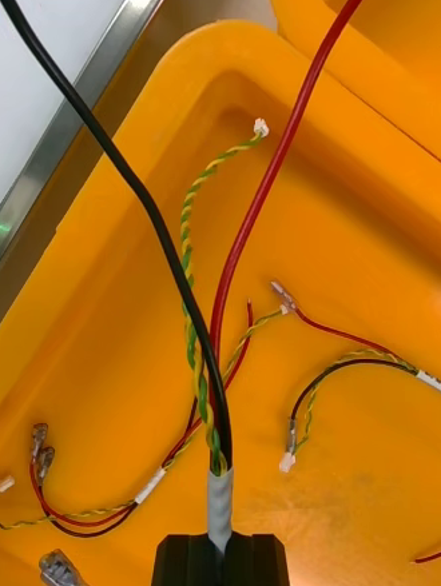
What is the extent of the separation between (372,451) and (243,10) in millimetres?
219

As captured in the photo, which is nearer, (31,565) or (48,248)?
(48,248)

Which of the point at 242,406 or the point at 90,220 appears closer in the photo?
the point at 90,220

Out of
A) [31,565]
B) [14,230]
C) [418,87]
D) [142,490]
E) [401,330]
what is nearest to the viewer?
[418,87]

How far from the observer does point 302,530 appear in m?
0.28

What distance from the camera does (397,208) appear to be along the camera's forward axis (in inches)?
7.71

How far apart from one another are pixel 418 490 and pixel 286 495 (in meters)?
0.07

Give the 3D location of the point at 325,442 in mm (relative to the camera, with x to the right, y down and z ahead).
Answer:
(54, 77, 269)

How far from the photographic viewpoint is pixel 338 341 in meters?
0.26

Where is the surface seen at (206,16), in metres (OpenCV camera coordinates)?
(-0.006, -0.119, 0.226)

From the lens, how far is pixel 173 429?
0.27m

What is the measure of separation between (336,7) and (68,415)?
0.23 meters

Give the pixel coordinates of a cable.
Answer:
[219,502]

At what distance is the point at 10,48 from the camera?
227 mm

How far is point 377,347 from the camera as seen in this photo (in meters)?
0.25

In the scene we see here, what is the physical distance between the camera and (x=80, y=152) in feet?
0.79

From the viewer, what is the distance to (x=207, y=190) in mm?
240

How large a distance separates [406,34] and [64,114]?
146mm
